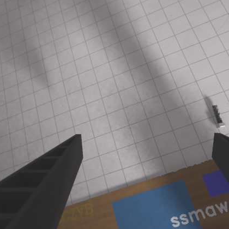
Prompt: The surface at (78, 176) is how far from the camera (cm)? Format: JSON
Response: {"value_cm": 17.9}

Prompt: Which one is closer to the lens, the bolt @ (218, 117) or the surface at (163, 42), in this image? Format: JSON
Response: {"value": "bolt @ (218, 117)"}

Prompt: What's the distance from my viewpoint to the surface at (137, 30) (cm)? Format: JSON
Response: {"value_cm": 19.9}

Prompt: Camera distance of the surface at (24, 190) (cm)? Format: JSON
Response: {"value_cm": 7.9}

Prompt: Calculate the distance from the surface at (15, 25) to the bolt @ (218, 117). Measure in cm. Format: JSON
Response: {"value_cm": 23.6}

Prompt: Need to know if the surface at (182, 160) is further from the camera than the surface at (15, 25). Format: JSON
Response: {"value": false}

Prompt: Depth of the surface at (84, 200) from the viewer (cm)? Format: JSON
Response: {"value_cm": 17.1}

